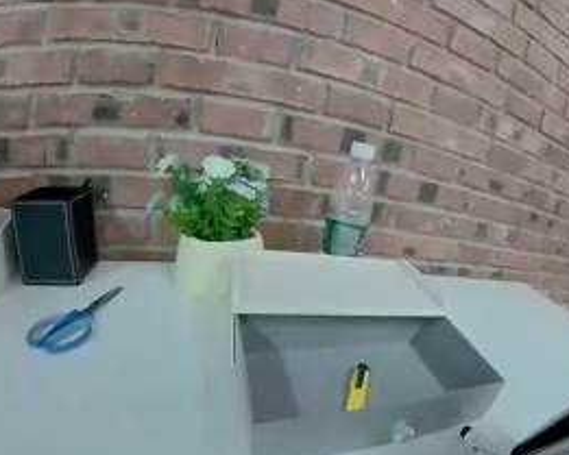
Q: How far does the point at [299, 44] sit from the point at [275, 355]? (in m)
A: 0.454 m
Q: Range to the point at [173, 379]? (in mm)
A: 304 mm
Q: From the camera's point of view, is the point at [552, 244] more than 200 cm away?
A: nope
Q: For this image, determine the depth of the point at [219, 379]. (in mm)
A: 309 mm
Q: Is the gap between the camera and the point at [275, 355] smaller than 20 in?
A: yep
